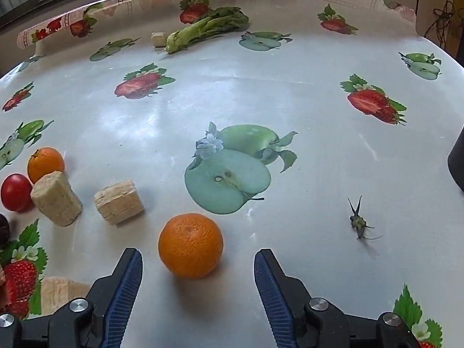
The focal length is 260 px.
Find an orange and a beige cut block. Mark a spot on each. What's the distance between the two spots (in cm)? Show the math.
Orange: pixel (190, 240), depth ≈ 12.8 cm
Beige cut block: pixel (117, 201), depth ≈ 15.7 cm
Difference in the image plane ≈ 4.9 cm
Depth difference = 15.7 - 12.8 = 2.9 cm
Distance = sqrt(difference in the image plane^2 + depth difference^2) = sqrt(4.9^2 + 2.9^2) = 5.7 cm
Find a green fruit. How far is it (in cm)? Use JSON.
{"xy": [228, 178], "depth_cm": 18.3}
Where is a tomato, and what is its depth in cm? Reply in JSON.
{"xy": [15, 190], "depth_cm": 17.9}
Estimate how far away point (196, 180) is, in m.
0.186
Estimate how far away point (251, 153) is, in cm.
19.6
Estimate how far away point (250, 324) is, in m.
0.121
